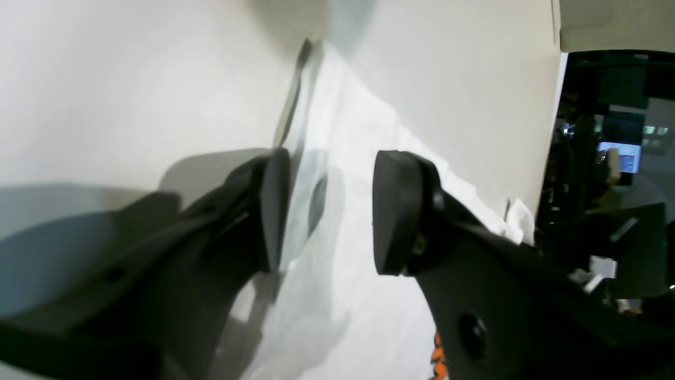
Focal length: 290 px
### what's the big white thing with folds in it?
It looks like a piece of white cloth, maybe a garment.

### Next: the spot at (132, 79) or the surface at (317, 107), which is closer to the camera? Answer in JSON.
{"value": "spot at (132, 79)"}

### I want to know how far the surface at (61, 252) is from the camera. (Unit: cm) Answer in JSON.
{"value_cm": 7.5}

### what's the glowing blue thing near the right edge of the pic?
It looks like a lit screen in the background.

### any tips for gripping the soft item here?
Pinch a raised fold, lift slowly.

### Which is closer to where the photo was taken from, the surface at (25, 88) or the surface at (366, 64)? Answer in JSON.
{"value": "surface at (25, 88)"}

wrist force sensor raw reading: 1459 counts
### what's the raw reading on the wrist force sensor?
The wrist force sensor reads 1459 counts.

